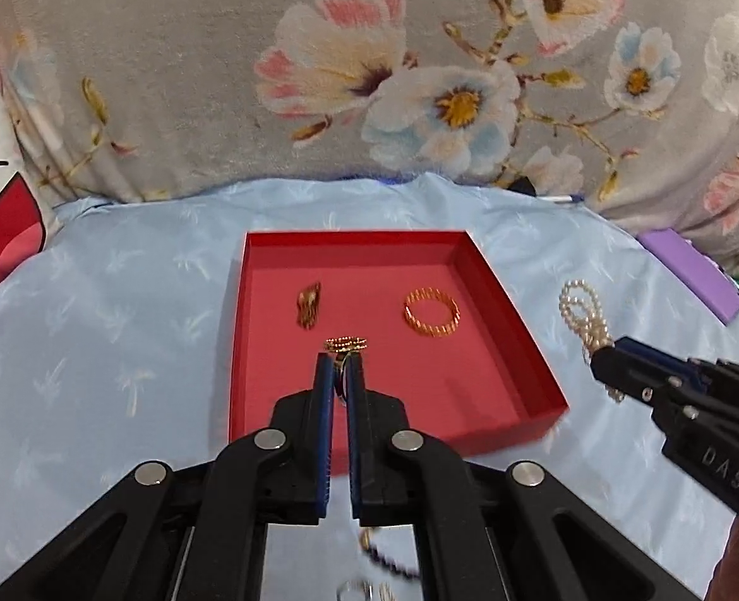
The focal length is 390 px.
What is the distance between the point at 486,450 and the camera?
0.270m

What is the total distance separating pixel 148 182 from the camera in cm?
46.2

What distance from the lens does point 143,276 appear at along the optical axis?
0.362 meters

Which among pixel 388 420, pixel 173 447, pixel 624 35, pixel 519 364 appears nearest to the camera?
pixel 388 420

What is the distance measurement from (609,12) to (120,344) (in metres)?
0.702

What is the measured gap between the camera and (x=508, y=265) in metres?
0.452

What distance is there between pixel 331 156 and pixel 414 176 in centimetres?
12.6

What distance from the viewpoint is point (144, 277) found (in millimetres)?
361

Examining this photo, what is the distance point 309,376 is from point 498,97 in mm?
424

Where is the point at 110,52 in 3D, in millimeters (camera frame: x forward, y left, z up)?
(308, 300, 284)

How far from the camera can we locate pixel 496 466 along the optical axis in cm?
27.3

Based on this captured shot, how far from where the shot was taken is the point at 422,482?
6.5 cm

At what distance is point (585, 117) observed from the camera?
0.479m

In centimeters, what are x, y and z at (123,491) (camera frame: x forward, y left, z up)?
(5.4, 4.3, -3.6)

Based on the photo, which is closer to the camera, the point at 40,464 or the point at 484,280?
the point at 40,464

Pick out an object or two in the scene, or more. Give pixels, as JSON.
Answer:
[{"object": "gold ring", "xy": [345, 344]}]

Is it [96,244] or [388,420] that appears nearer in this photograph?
[388,420]

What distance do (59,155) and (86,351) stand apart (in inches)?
12.70
